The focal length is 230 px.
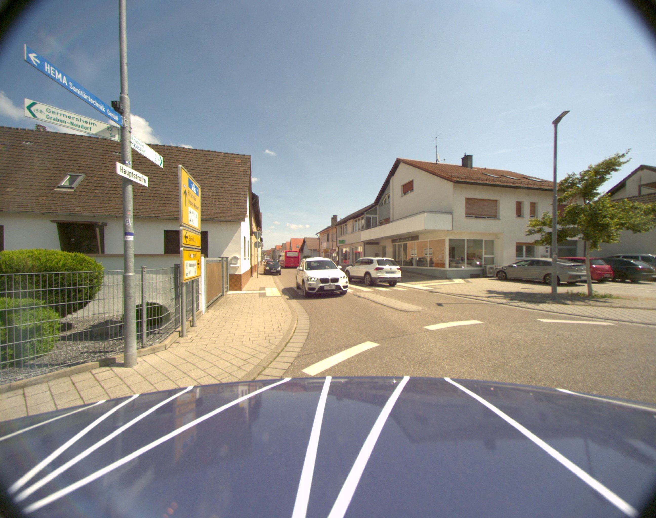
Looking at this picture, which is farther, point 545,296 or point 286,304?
point 545,296

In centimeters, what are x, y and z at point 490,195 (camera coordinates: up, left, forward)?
(474, -1168, 1665)

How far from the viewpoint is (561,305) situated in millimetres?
7855

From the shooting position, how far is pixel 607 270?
521 inches

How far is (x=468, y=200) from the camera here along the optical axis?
1642 centimetres

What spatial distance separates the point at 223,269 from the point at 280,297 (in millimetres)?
2730

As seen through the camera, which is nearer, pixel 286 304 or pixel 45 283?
pixel 45 283

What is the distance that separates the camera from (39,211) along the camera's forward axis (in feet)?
29.9

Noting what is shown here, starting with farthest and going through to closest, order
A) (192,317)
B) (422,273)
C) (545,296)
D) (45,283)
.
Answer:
(422,273), (545,296), (192,317), (45,283)

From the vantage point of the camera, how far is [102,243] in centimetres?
966

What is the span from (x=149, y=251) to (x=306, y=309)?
780 cm

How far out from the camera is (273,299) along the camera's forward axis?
32.0ft

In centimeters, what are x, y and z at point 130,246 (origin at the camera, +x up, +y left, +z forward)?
(64, 859, 997)

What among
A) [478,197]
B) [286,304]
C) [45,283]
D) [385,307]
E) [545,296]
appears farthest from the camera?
[478,197]

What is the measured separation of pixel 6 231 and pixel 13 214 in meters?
0.80

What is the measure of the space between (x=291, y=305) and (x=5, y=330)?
6238 millimetres

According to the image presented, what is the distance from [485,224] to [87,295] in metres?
20.3

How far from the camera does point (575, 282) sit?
11927 mm

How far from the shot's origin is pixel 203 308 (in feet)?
22.1

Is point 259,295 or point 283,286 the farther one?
point 283,286

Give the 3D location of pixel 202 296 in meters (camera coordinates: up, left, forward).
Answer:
(-0.88, 3.24, 5.86)

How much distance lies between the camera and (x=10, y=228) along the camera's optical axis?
8.91 meters

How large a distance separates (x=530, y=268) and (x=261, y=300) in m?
15.2
